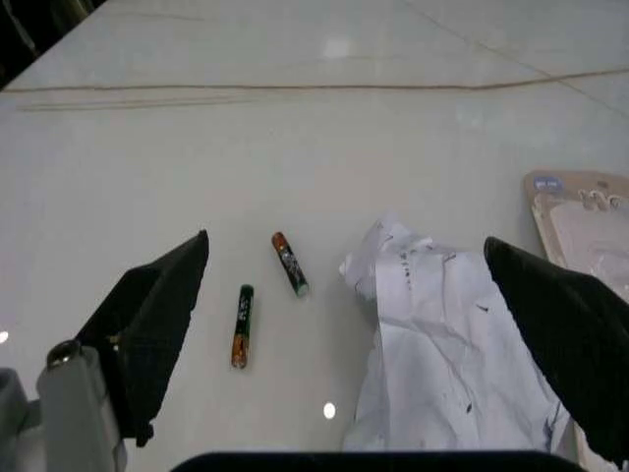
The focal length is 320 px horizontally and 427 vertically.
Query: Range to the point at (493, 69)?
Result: Depth: 342 millimeters.
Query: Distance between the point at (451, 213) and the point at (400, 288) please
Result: Looks like 111 millimeters.
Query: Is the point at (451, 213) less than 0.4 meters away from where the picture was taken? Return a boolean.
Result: True
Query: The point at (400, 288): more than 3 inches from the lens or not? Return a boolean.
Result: True
